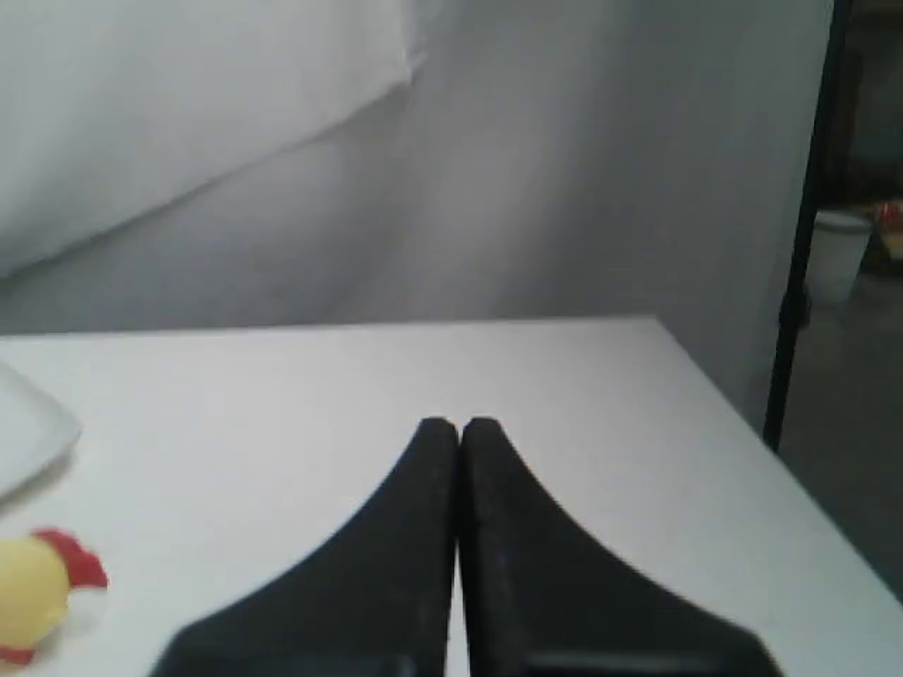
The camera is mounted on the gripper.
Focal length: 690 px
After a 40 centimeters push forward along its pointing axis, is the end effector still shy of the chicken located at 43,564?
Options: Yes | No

No

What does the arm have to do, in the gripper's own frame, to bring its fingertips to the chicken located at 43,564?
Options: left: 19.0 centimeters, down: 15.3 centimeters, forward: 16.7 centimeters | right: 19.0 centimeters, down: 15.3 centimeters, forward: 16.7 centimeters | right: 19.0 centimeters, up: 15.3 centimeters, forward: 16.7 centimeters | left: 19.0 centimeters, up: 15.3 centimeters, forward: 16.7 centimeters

left: 19.0 centimeters, down: 15.3 centimeters, forward: 16.7 centimeters

